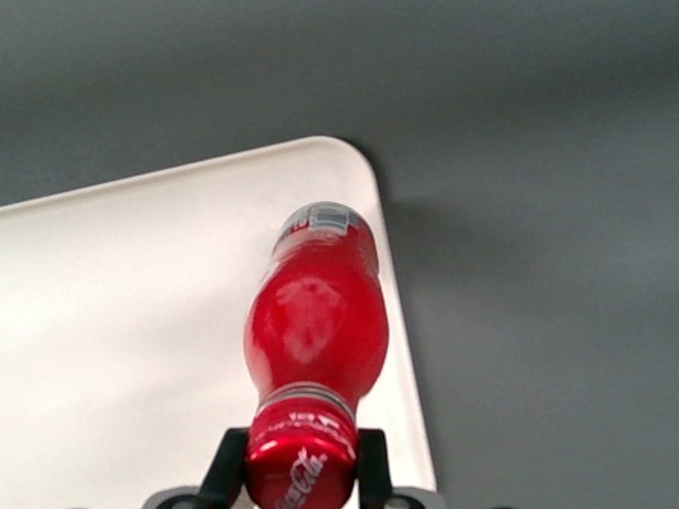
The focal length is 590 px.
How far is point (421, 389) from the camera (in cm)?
38.7
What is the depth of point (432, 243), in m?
0.372
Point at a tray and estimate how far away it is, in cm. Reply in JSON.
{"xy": [54, 337], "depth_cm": 40.7}
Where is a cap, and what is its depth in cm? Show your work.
Pixel: (301, 454)
Edges: (246, 452), (356, 452)
Apparent size = 356 - 246 = 110 px
Real size ≈ 2.6 cm
Distance from the camera = focal length × real size / apparent size = 590 × 2.6 / 110 = 13.9 cm
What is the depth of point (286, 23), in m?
0.362
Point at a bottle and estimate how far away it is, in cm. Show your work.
Pixel: (318, 317)
Edges: (246, 362), (383, 362)
Apparent size = 383 - 246 = 137 px
Real size ≈ 4.5 cm
Distance from the camera = focal length × real size / apparent size = 590 × 4.5 / 137 = 19.4 cm
